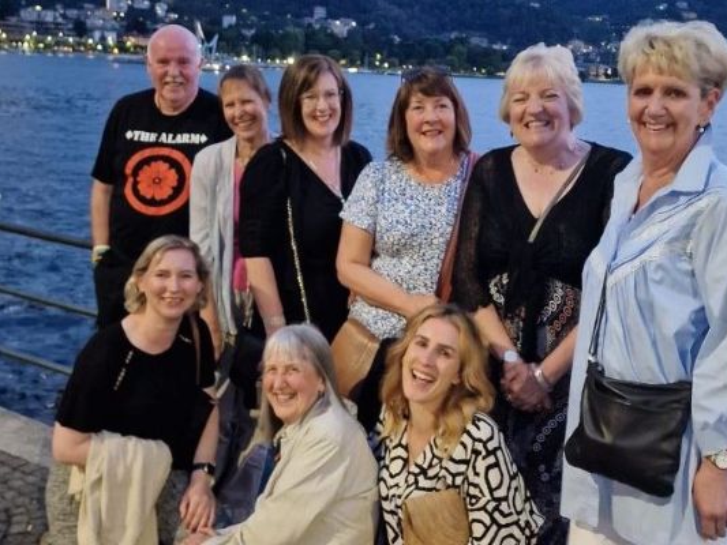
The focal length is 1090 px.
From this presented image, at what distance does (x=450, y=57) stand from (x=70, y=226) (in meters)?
52.3

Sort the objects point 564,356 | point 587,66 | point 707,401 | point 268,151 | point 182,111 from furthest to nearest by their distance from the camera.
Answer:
point 587,66
point 182,111
point 268,151
point 564,356
point 707,401

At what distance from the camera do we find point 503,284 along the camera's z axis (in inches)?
133

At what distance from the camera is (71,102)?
74.3m

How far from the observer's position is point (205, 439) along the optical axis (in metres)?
4.13

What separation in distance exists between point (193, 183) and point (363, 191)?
906 millimetres

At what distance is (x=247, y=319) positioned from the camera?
4155 millimetres

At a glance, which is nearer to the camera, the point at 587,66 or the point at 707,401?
the point at 707,401

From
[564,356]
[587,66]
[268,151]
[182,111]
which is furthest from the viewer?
[587,66]

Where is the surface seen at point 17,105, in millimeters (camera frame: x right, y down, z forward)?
(-21170, -10216, 67249)

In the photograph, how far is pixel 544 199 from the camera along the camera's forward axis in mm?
3285

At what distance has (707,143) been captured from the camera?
101 inches

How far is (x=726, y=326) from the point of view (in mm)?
2375

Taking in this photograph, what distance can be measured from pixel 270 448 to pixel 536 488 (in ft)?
4.05

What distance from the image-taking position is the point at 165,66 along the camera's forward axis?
469 centimetres

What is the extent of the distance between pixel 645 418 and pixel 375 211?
1.39 metres

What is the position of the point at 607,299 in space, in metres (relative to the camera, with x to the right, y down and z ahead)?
(0.59, 0.06, 2.60)

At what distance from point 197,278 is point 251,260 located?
0.73 ft

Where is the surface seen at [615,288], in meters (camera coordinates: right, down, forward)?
(0.60, 0.04, 2.57)

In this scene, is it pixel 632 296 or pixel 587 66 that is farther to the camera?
pixel 587 66

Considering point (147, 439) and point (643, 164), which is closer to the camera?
point (643, 164)

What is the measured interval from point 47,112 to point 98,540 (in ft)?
208

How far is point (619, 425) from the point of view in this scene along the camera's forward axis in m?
2.53
